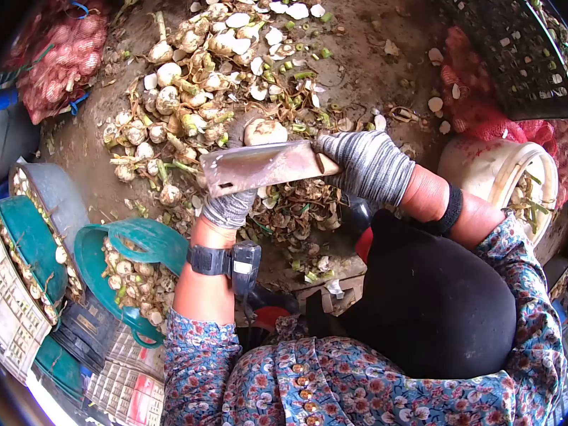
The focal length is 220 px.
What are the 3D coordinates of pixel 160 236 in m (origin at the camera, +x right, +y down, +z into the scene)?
(-0.303, 0.055, 0.472)

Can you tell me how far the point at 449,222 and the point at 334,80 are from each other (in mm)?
342

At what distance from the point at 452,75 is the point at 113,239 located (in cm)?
75.9

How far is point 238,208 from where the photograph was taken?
10.01 inches

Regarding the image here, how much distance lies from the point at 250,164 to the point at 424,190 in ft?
0.68

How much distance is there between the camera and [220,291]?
0.28m

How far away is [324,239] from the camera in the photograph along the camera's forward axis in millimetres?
565

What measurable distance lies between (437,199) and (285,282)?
1.706ft

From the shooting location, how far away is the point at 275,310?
572 mm

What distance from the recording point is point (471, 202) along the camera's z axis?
0.668 feet

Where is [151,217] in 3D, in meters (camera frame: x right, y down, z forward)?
(-0.383, 0.010, 0.548)

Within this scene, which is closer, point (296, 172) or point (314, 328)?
point (296, 172)

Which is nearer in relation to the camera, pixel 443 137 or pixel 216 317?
pixel 216 317

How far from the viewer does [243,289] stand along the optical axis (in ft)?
0.88

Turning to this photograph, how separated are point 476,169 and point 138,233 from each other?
2.384 feet

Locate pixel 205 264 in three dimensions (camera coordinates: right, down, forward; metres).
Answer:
(-0.099, 0.063, 0.255)

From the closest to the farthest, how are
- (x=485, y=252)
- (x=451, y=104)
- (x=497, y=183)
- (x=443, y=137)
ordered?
(x=485, y=252)
(x=497, y=183)
(x=451, y=104)
(x=443, y=137)

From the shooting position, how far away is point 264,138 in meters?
0.25

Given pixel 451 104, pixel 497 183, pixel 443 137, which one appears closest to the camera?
pixel 497 183

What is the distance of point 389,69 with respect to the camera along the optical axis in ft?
1.16

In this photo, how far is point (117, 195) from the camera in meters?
0.53

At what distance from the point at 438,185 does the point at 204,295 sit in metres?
0.33
